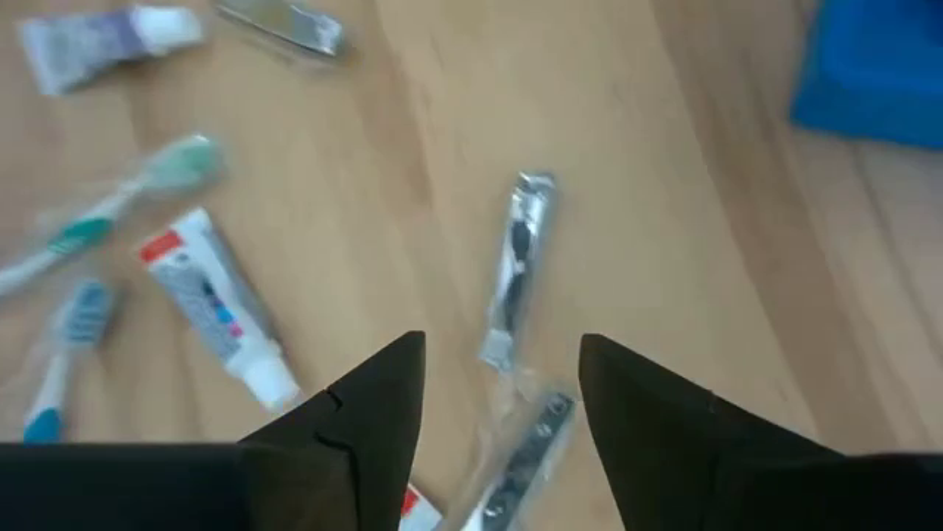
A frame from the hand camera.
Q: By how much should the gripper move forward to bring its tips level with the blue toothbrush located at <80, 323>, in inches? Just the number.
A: 4.2
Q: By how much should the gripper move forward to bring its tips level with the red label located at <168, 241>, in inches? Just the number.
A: 4.5
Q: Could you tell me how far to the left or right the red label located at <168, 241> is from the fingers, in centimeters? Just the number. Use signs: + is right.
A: -14.9
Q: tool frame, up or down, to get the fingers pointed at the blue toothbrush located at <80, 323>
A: down
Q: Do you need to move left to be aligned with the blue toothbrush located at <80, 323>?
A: Yes
